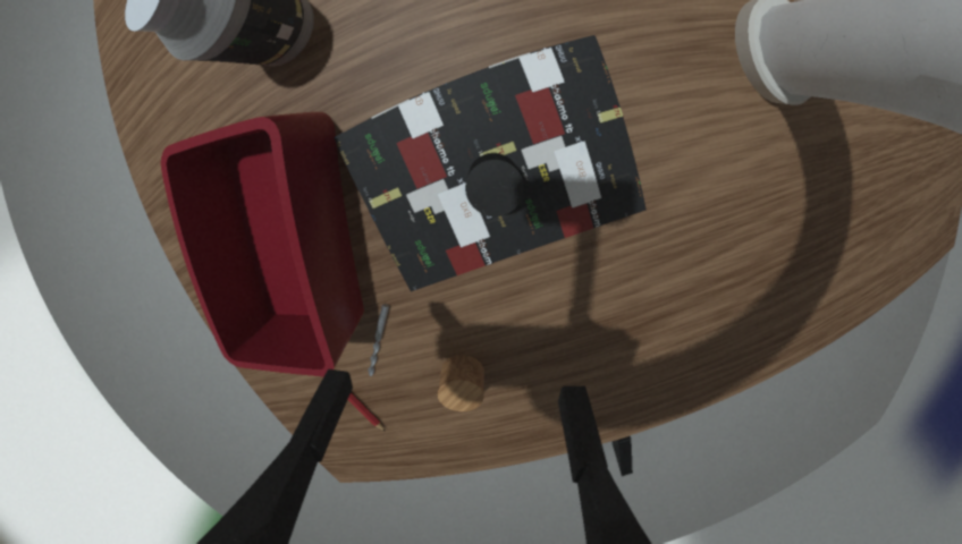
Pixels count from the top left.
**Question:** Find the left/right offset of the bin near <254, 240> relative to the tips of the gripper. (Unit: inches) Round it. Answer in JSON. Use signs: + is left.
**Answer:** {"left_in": 7}

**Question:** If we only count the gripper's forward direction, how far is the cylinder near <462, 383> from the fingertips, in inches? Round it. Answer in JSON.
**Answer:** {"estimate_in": 4}

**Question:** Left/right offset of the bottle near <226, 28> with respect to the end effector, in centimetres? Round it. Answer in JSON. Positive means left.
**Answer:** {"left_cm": 11}

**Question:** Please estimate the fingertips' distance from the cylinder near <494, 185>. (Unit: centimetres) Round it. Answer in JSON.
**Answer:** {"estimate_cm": 11}

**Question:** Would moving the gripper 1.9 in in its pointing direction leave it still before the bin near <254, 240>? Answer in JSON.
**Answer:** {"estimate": true}

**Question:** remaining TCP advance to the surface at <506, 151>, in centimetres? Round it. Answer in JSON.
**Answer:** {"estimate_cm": 11}

